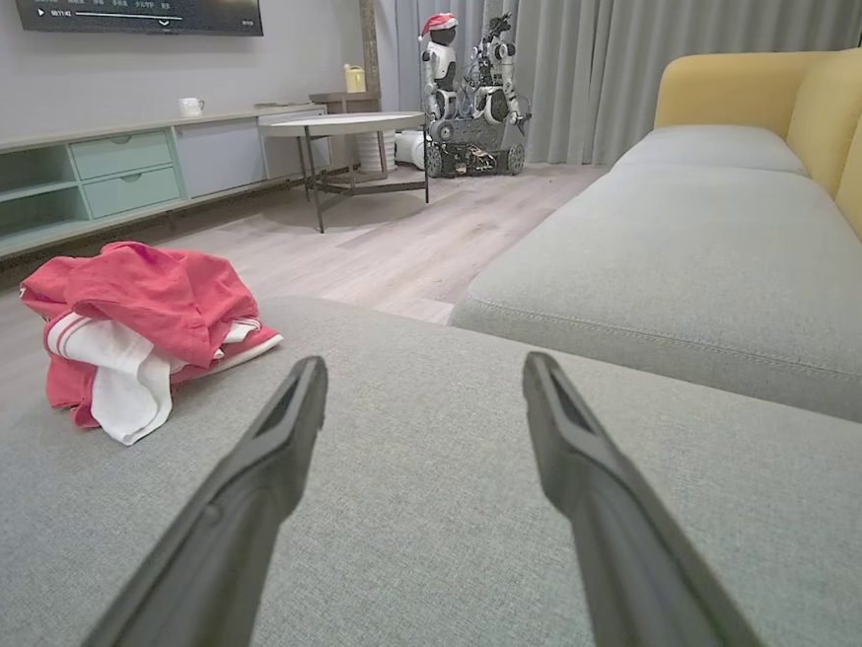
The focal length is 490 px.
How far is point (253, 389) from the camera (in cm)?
41.8
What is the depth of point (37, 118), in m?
1.950
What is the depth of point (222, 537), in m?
0.067
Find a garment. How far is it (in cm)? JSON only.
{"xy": [147, 310], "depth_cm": 38.3}
